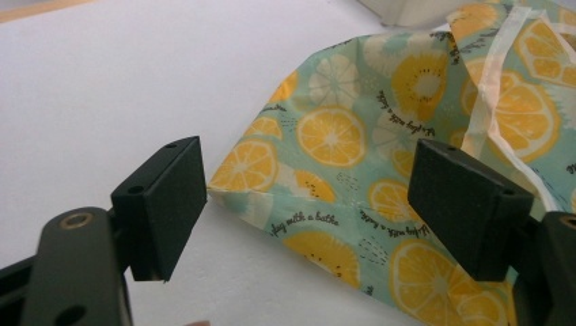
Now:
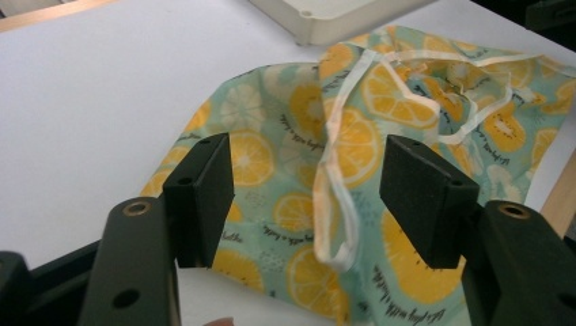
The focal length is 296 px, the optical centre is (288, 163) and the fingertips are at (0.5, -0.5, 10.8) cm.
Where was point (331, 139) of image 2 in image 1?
[488, 104]
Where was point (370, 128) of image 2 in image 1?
[536, 94]
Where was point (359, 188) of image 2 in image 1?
[533, 164]
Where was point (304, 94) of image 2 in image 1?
[415, 66]
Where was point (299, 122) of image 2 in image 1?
[400, 101]
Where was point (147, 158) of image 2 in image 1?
[226, 128]
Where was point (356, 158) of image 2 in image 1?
[522, 128]
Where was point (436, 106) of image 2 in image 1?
out of view
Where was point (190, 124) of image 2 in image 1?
[275, 95]
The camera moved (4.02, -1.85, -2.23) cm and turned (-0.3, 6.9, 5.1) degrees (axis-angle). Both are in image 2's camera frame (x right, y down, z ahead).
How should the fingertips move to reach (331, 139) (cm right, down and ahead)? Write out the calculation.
Same point in image 1: (488, 104)
Lens distortion: small
Corrected for the turn = (488, 104) rotated by (0.3, -6.9, -5.1) degrees = (434, 92)
Disparity in x = 434 − 331 = 103 px
Pixels from centre = 434 − 288 = 146 px
Depth = (focal length × move right − pixels from centre × move ahead) / disparity = (296 × 4.02 − 146 × (-2.23)) / 103 = (1189.92 − (-325.58)) / 103 = 1515.5 / 103 = 14.7 cm
Right of the camera = (x − centre x) × depth / focal length = (331 − 288) × 14.7 / 296 = 2.1 cm
Down from the camera = (y − centre y) × depth / focal length = (139 − 163) × 14.7 / 296 = -1.2 cm
From the fingertips = (right, down, depth) − fingertips = (2.1, -1.2, 14.7) − (0.5, -0.5, 10.8) = (1.6, -0.7, 3.9) cm
Would the fingertips close on that exact spot? no
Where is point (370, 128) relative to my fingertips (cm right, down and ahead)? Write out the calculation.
Same point in image 1: (536, 94)
Lens distortion: small
Corrected for the turn = (536, 94) rotated by (0.3, -6.9, -5.1) degrees = (475, 80)
Disparity in x = 475 − 370 = 105 px
Pixels from centre = 475 − 288 = 187 px
Depth = (focal length × move right − pixels from centre × move ahead) / disparity = (296 × 4.02 − 187 × (-2.23)) / 105 = (1189.92 − (-417.01)) / 105 = 1606.93 / 105 = 15.3 cm
Right of the camera = (x − centre x) × depth / focal length = (370 − 288) × 15.3 / 296 = 4.2 cm
Down from the camera = (y − centre y) × depth / focal length = (128 − 163) × 15.3 / 296 = -1.8 cm
From the fingertips = (right, down, depth) − fingertips = (4.2, -1.8, 15.3) − (0.5, -0.5, 10.8) = (3.7, -1.3, 4.5) cm
Would the fingertips close on that exact spot? no
